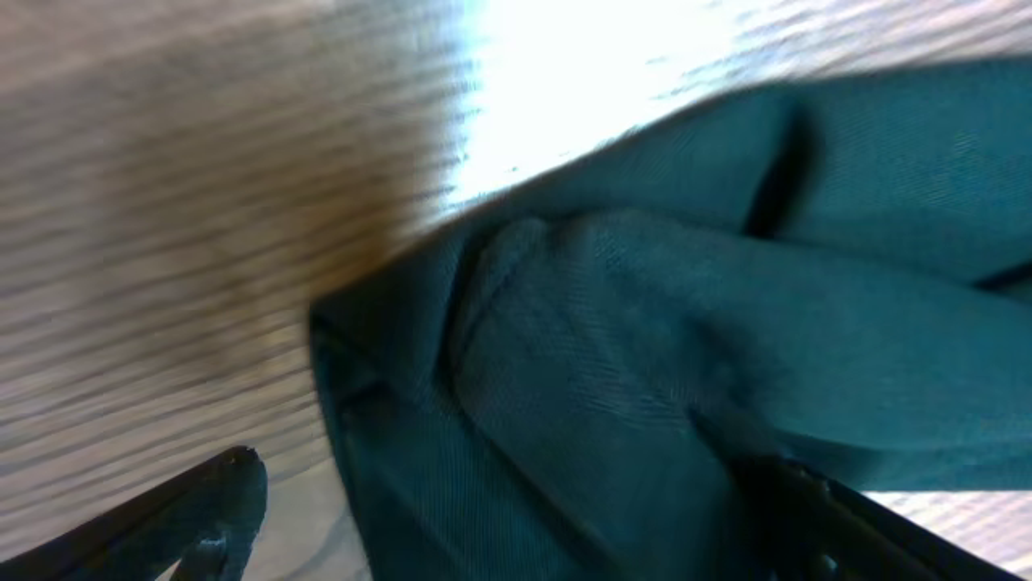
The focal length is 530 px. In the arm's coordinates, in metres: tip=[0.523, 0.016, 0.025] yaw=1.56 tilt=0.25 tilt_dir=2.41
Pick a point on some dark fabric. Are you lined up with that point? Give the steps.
Dark fabric: pixel (765, 263)
Where the gripper would land: (502, 434)
Gap right in the image ~ 0.060 m
Gap up in the image ~ 0.034 m
Image right, in the arm's axes = (cos(yaw), sin(yaw)) = (cos(1.56), sin(1.56)) = (0.011, 1.000)
Image up, in the arm's axes = (-sin(yaw), cos(yaw)) = (-1.000, 0.011)
Move = gap right * image right + gap up * image up = 0.060 * (0.011, 1.000) + 0.034 * (-1.000, 0.011) = (-0.033, 0.060) m
Target = tip + move = (0.523, 0.016) + (-0.033, 0.060) = (0.490, 0.076) m
Distance to move = sqrt((-0.033)**2 + 0.060**2) = 0.068 m
Lined up (within 0.02 m)? 0.068 >= 0.02, so no
